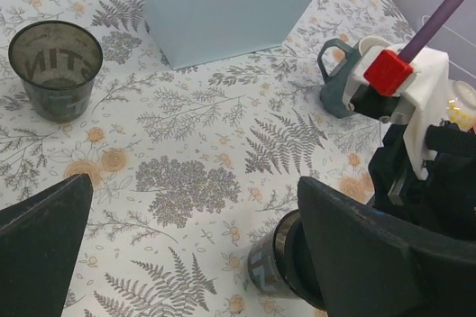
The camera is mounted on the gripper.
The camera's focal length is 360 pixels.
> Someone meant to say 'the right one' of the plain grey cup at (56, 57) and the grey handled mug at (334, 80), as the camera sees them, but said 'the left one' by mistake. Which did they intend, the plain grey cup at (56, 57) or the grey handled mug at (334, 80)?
the grey handled mug
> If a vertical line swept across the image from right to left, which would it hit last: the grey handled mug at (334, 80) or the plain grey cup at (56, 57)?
the plain grey cup
